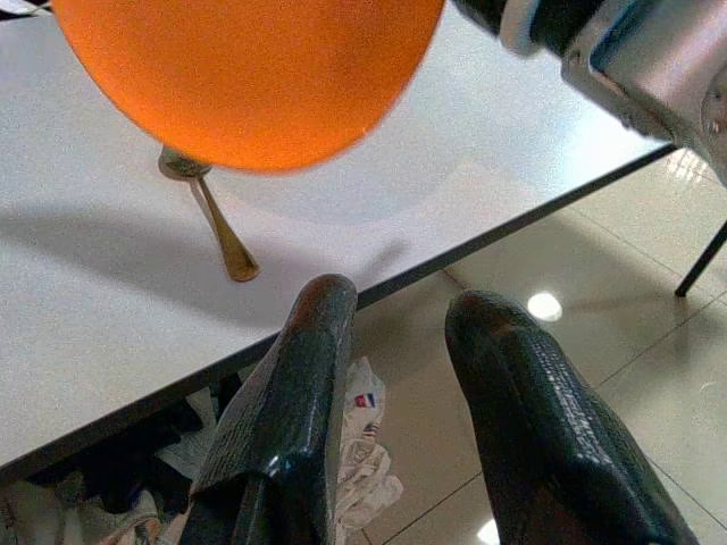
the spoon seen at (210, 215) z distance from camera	13.2in
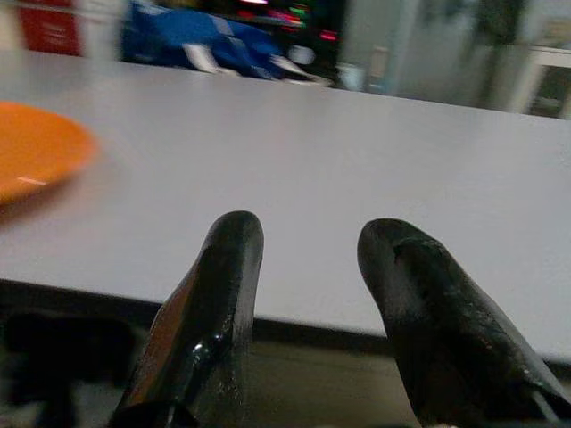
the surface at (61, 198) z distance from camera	8.8in
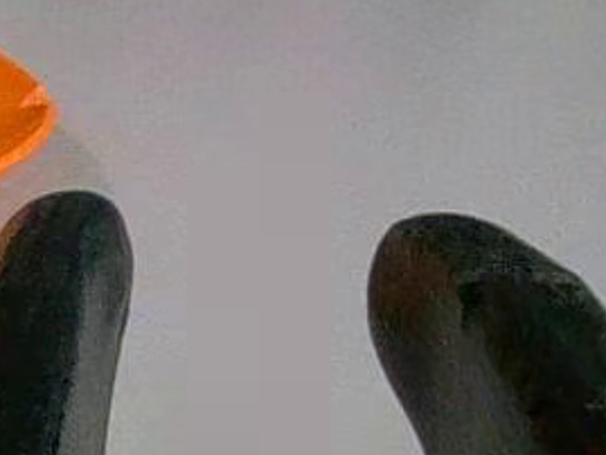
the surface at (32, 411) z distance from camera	2.5in
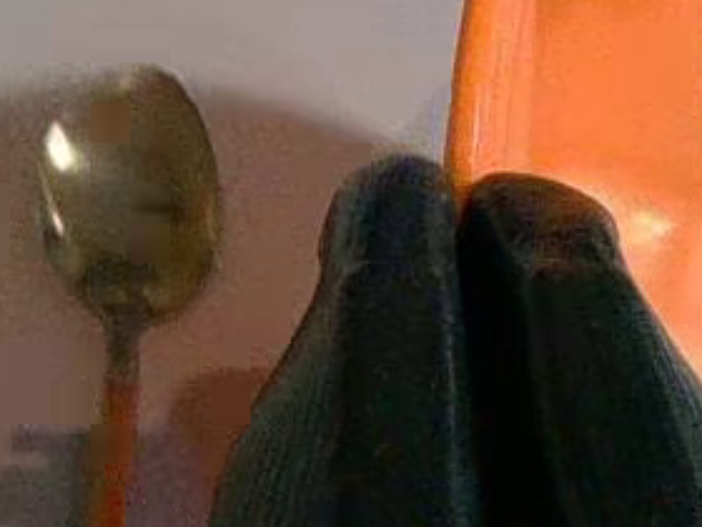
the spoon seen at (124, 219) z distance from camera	8.2in
